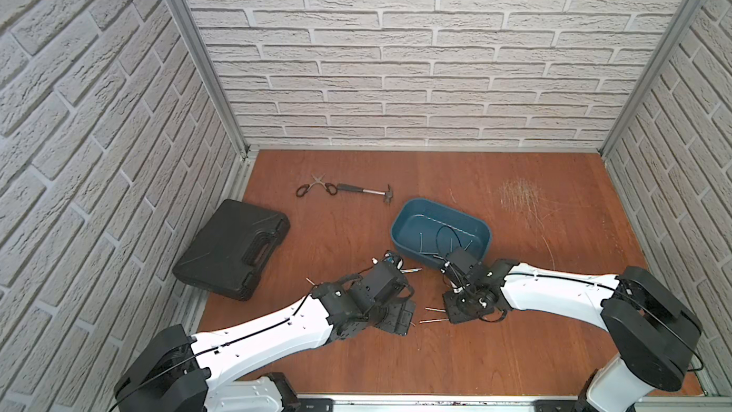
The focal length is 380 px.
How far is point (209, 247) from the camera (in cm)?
94.1
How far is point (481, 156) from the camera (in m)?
1.222
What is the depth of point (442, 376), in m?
0.813
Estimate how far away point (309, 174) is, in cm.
116.0
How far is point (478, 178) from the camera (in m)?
1.161
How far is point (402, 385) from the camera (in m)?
0.801
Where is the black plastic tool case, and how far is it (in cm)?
(226, 259), 91.5 cm
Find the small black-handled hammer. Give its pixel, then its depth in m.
(388, 195), 1.100 m
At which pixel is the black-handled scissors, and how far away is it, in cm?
(302, 190), 112.2 cm
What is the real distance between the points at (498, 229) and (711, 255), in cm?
46.5
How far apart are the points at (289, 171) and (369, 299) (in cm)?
66.9
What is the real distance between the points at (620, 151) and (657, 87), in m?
0.239
